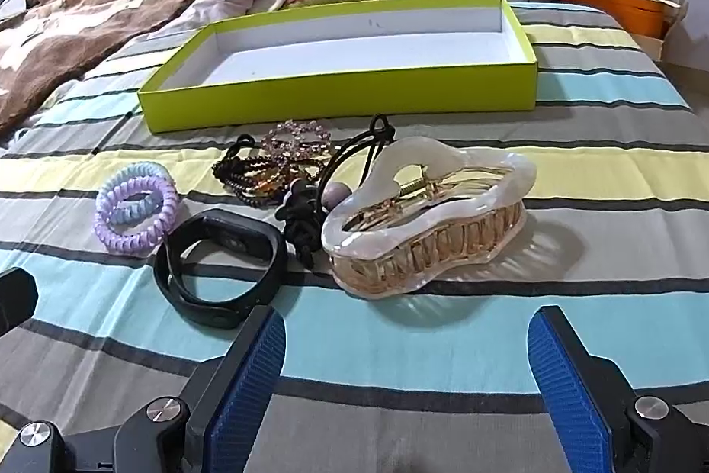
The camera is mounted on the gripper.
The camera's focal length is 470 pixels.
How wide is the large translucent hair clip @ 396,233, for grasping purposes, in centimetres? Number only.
5.6
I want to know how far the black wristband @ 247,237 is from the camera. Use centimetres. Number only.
20.2
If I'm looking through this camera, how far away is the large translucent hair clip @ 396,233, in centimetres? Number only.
17.0
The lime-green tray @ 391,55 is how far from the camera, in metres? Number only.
0.369
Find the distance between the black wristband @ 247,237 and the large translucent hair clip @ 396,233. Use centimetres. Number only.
7.5
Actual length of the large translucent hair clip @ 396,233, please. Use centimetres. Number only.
8.8
